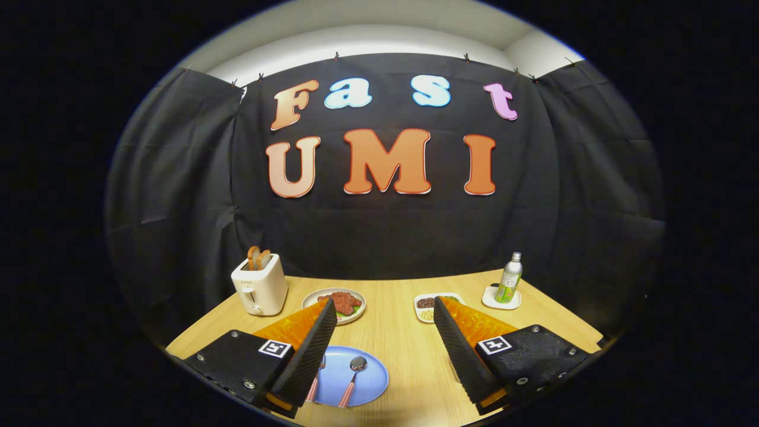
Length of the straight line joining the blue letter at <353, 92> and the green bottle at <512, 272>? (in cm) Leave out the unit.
103.5
